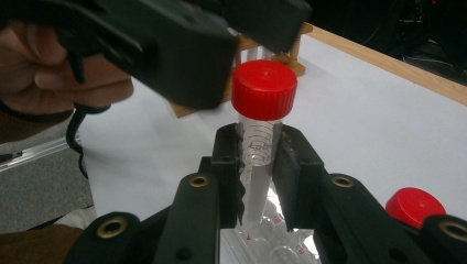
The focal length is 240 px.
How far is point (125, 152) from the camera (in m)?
0.312
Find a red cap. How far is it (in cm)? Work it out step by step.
Pixel: (264, 79)
Opposite edges: (233, 85), (294, 95)
Span in the image = √((294 − 233)² + (95 − 85)²) = 62 px
Actual span ≈ 1.6 cm
Depth = focal length × actual span ÷ span in the image = 240 × 1.6 ÷ 62 = 6.2 cm
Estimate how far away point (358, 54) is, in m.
0.521
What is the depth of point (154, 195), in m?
0.265
